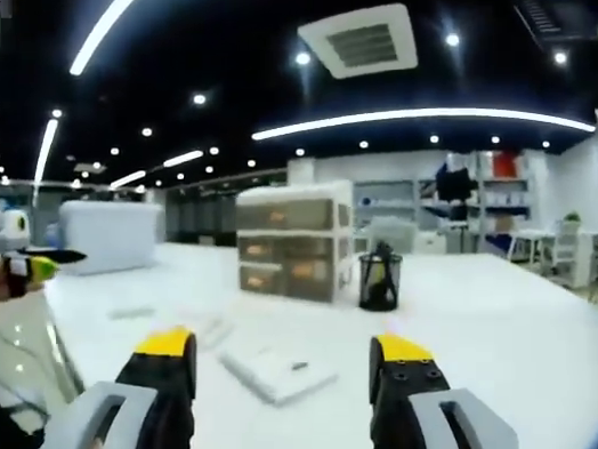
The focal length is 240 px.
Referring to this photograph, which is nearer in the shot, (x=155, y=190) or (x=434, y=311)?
(x=434, y=311)

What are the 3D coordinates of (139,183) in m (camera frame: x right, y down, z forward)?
(-4.285, -1.122, 5.443)

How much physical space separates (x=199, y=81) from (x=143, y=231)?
2759mm

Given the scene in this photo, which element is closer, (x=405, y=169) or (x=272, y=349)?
(x=272, y=349)

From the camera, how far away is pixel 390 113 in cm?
328.4

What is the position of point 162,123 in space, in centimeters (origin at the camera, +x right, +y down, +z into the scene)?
(-244.2, -182.9, 359.0)

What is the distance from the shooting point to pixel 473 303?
0.377 metres

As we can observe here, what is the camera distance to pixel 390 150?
5013 millimetres

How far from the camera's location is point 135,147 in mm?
4326

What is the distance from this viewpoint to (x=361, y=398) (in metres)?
0.180

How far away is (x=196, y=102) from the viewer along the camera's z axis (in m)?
2.783

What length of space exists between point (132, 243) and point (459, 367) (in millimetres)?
964

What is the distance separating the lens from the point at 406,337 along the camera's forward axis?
0.294m

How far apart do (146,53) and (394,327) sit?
3131mm

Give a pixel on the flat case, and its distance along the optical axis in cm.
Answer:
(277, 371), 21.4 cm

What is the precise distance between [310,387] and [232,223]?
568.8cm

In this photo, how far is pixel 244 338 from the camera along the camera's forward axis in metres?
0.312

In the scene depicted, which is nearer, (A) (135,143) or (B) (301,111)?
(B) (301,111)
